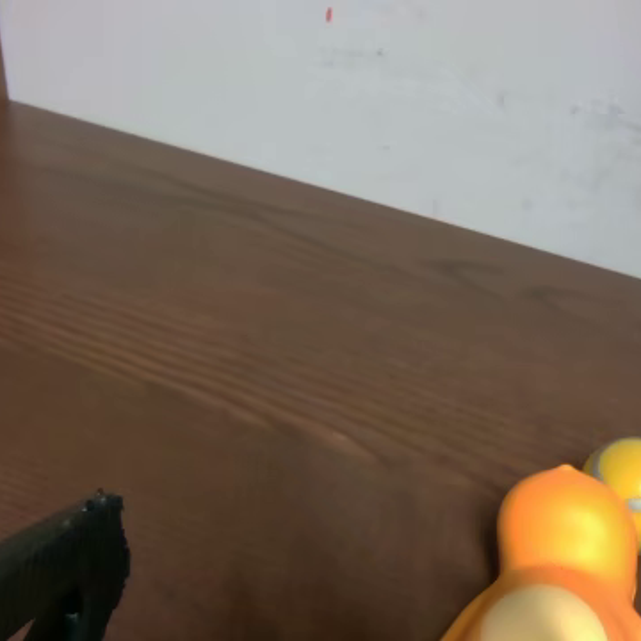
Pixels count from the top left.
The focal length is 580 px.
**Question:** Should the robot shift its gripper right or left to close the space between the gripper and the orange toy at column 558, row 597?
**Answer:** right

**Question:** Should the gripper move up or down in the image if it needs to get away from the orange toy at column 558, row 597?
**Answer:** up

